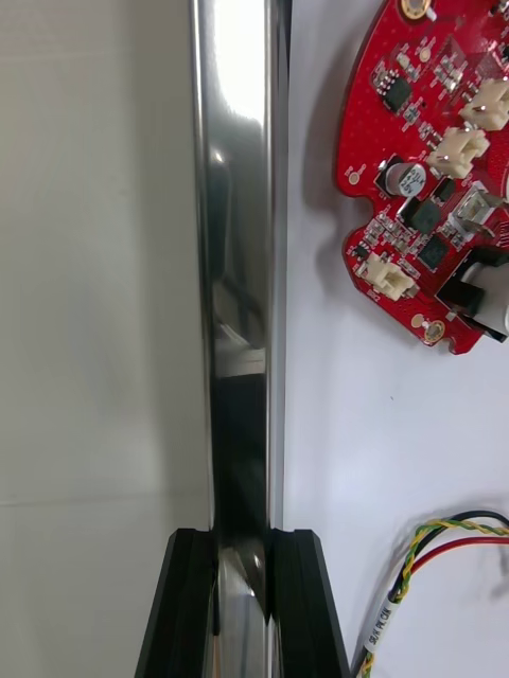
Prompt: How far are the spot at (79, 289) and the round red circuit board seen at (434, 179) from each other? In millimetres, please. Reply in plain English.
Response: From the spot at (79, 289) to the round red circuit board seen at (434, 179) it is 90mm.

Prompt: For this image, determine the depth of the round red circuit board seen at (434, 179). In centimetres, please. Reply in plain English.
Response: From the lens, the round red circuit board seen at (434, 179) is about 10.0cm away.

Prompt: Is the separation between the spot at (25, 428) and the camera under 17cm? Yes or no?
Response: Yes.

